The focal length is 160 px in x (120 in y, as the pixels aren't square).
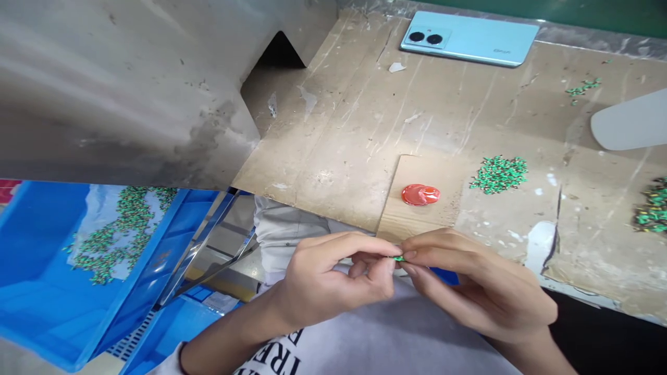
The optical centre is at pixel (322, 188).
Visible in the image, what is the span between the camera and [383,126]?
0.758 ft

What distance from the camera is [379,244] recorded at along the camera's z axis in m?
0.130

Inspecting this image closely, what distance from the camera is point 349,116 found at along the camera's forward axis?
23.6 cm

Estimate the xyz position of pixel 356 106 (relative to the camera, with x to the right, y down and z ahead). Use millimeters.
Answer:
(49, -158, 237)

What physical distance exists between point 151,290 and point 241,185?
59.0 cm

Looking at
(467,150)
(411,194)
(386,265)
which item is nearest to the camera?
(386,265)

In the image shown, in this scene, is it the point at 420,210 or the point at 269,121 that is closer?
the point at 420,210

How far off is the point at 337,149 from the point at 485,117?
8.11 inches

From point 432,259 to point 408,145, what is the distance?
0.615 ft

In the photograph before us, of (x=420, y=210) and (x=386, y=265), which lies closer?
(x=386, y=265)

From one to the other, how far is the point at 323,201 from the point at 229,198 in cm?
37.7

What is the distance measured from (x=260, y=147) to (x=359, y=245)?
0.725 feet

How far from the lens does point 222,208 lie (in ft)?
1.603

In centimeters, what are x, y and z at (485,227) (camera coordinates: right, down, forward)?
(21.0, 6.6, 21.0)

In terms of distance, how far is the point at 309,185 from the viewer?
0.235m

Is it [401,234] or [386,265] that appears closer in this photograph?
[386,265]

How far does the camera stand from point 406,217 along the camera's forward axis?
21.6 cm

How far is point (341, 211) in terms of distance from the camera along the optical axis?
0.227 m

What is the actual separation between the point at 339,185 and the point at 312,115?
0.143 metres

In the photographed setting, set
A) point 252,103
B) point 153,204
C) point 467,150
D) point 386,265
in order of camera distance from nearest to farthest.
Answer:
1. point 386,265
2. point 467,150
3. point 252,103
4. point 153,204

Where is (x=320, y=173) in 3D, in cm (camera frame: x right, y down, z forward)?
(-0.4, -2.8, 23.4)

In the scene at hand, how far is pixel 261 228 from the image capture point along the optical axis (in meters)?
0.413

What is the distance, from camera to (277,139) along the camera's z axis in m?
0.245
